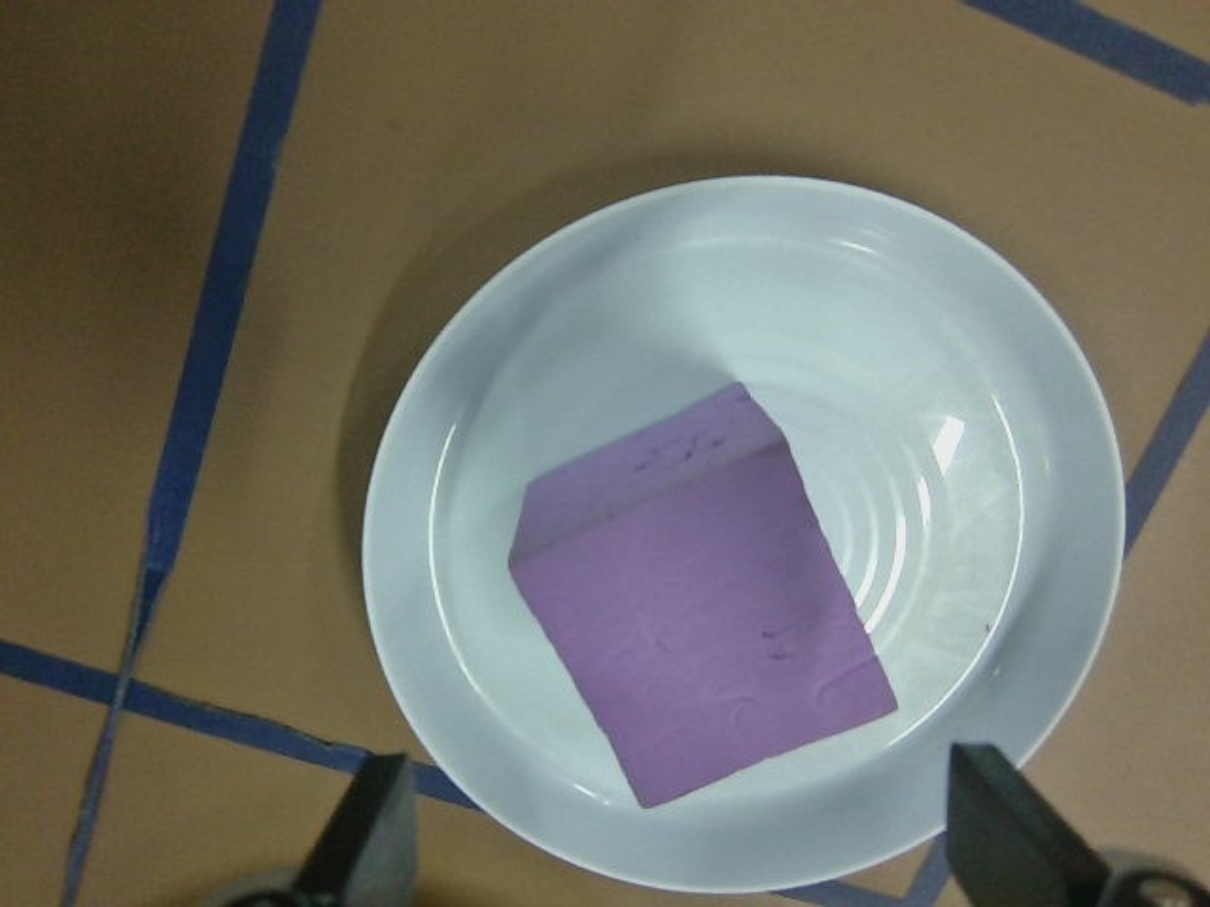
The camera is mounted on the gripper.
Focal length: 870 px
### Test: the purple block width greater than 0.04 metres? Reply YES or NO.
YES.

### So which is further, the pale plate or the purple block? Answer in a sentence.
Comparing the pale plate with the purple block, the object at greater depth is the pale plate.

